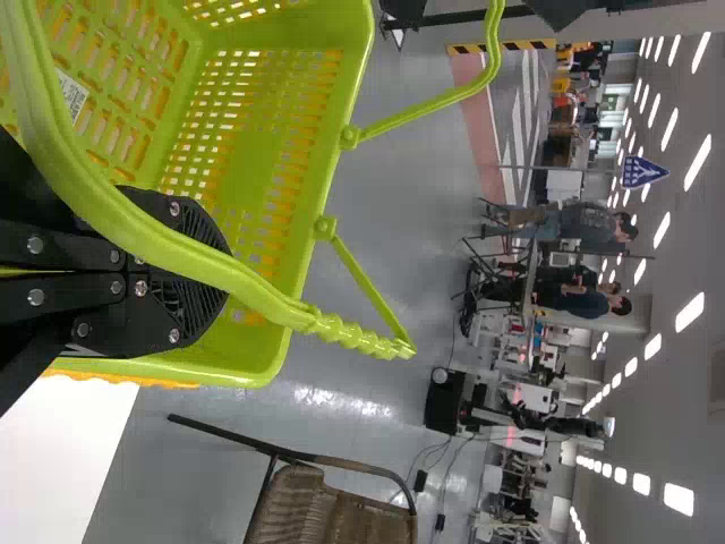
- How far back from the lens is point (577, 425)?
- About 382.9 cm.
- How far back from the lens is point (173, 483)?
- About 147.3 cm.
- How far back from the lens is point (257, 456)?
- About 188.0 cm.
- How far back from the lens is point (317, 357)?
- About 225.9 cm.
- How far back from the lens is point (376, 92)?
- About 260.0 cm.
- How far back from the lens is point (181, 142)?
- About 42.7 cm.
